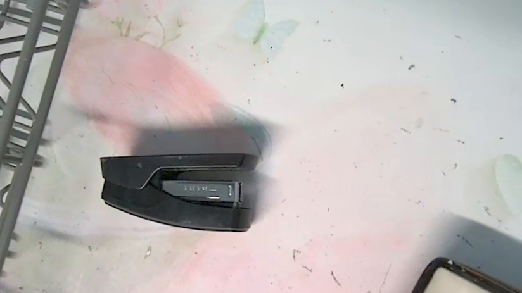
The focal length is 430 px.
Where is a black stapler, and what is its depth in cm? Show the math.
Position in the image: (180, 191)
Endpoints: (179, 155), (179, 226)
Span in the image = 226 - 155 = 71 px
Physical span ~ 4.2 cm
Depth = focal length * physical span / span in the image = 430 * 4.2 / 71 = 25.4 cm
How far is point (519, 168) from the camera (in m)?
0.265
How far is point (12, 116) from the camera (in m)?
0.318
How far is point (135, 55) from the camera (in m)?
0.317
